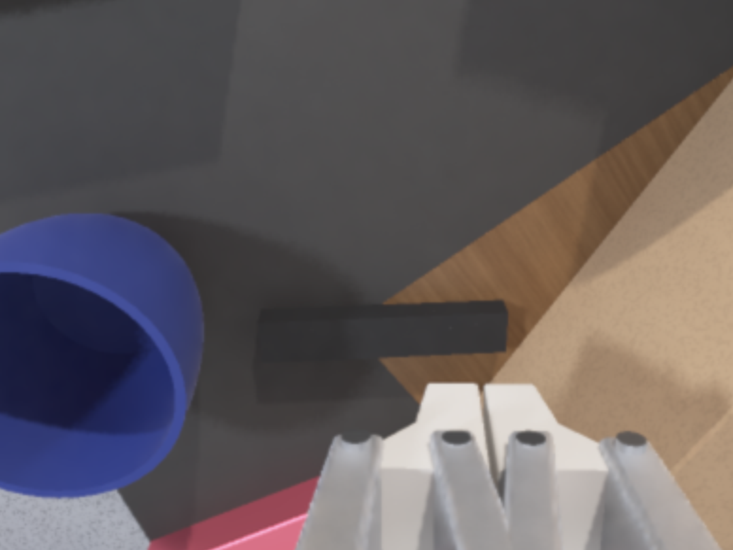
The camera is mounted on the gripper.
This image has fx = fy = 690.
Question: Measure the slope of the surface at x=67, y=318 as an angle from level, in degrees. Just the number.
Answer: 0

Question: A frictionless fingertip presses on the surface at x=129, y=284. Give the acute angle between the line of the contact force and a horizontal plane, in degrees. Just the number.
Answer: 1

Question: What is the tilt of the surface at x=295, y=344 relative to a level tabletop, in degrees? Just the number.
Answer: 0

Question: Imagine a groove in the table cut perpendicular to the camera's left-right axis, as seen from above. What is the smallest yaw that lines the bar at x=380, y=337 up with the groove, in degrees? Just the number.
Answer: 89

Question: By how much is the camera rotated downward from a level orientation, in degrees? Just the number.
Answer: 65

